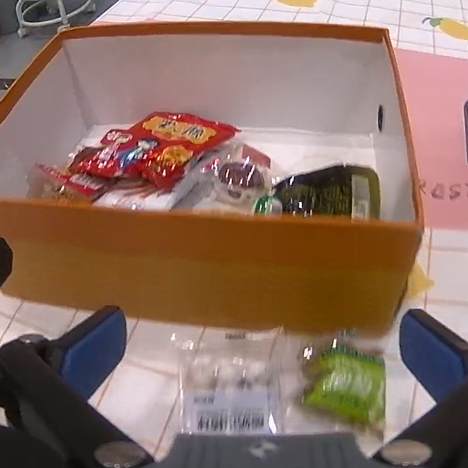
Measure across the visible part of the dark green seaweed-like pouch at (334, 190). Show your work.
Real size ≈ 8.1 cm
Edge pixels: (273, 188), (380, 192)
Apparent size = √((380 - 273)² + (192 - 188)²) = 107 px
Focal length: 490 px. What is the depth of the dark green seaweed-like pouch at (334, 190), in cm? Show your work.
Depth = focal length · real size / apparent size = 490 · 8.1 / 107 = 37.1 cm
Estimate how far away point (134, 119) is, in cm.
47.0
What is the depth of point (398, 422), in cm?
27.2
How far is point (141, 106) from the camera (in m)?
0.456
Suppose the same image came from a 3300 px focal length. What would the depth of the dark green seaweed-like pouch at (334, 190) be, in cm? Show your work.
Depth = focal length · real size / apparent size = 3300 · 8.1 / 107 = 249.8 cm
